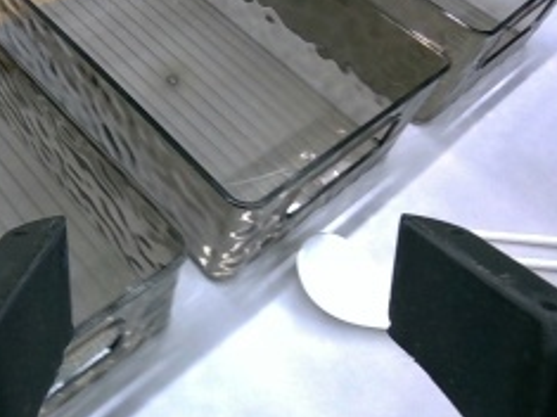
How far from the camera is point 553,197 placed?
355mm

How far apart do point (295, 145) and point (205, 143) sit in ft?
0.186

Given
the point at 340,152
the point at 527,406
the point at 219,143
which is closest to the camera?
the point at 527,406

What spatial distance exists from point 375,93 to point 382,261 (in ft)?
0.334

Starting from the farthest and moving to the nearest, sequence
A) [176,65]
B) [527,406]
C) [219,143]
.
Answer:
[176,65], [219,143], [527,406]

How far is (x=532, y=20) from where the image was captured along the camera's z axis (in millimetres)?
386

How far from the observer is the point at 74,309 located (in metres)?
0.238

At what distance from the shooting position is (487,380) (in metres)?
0.083

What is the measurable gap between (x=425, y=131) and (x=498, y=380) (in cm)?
29.8

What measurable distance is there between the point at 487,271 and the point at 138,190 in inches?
5.65

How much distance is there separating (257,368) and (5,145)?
18.8cm

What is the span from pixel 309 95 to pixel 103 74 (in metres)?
0.161

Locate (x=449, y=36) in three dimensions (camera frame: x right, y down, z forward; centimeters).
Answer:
(9.4, -9.7, 31.1)

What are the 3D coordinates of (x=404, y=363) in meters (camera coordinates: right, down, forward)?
(0.061, 0.078, 0.270)

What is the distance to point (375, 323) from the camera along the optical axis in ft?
0.873

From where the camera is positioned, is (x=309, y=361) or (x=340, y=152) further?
(x=309, y=361)

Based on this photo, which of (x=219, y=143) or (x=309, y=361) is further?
(x=219, y=143)

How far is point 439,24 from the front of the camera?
0.309 meters

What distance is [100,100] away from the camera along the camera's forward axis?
0.243 metres

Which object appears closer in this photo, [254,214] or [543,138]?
[254,214]

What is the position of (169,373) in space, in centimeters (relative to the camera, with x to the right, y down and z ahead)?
(-5.2, 7.8, 23.7)

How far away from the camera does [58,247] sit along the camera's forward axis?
3.46 inches

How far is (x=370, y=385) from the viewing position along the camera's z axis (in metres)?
0.259
